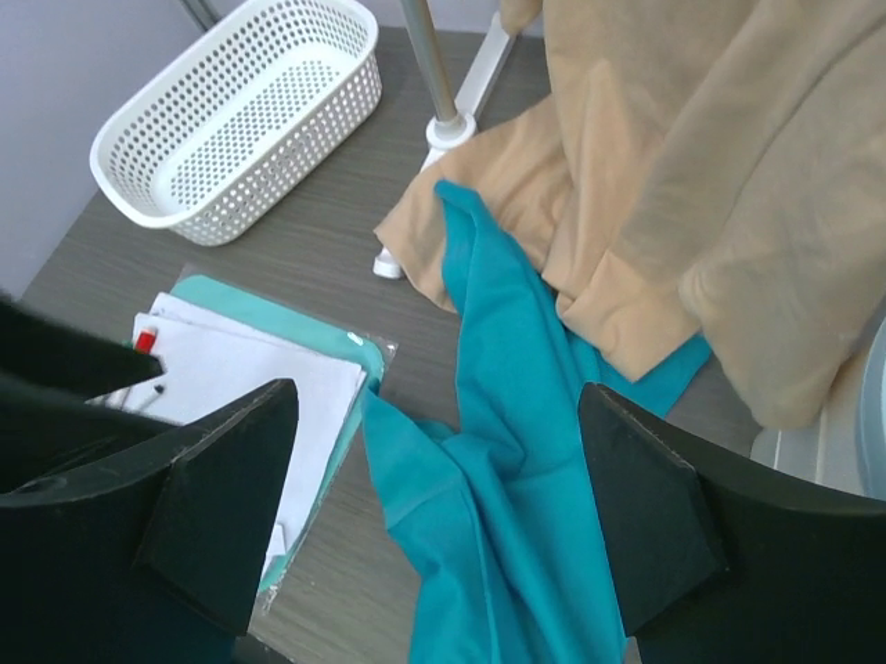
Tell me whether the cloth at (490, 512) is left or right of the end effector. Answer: right
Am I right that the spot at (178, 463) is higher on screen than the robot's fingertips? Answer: no
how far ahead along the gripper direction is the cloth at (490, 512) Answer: 63 millimeters
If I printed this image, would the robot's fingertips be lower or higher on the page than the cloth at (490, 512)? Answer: higher
